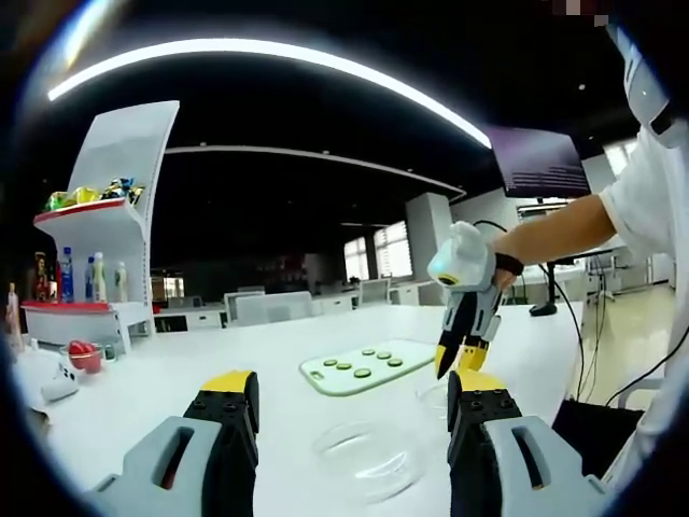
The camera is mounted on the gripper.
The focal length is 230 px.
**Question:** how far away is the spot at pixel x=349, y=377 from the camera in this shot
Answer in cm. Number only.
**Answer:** 36.9

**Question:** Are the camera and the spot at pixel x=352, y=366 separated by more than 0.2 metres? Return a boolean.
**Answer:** true

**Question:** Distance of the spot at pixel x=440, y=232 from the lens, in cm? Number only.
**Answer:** 453.2

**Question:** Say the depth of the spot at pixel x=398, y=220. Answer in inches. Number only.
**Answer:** 219.3

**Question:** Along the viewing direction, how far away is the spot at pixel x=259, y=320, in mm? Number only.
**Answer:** 1126

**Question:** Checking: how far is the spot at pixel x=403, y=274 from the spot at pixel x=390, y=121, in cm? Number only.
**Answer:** 372.0

